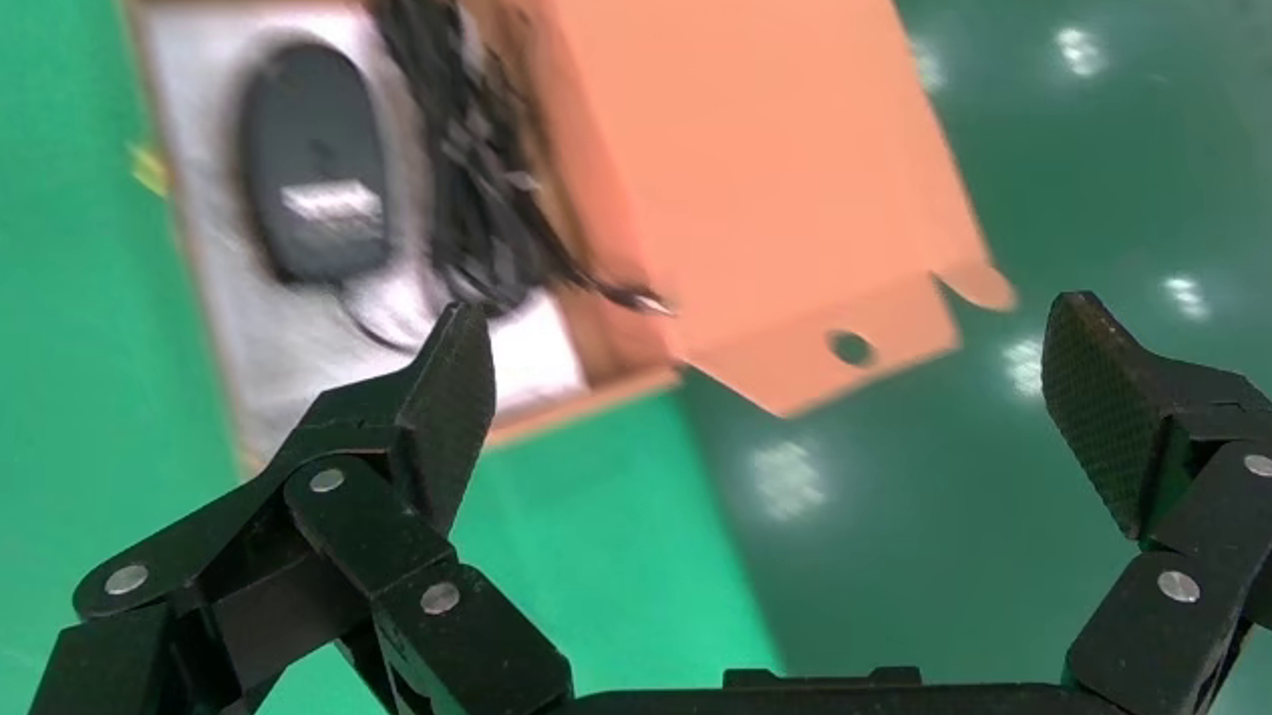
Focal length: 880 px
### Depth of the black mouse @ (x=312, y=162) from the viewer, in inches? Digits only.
14.6

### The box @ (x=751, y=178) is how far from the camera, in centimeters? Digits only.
42.3

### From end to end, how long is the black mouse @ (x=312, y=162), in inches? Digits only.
4.3

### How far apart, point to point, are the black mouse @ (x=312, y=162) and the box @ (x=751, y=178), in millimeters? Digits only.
195

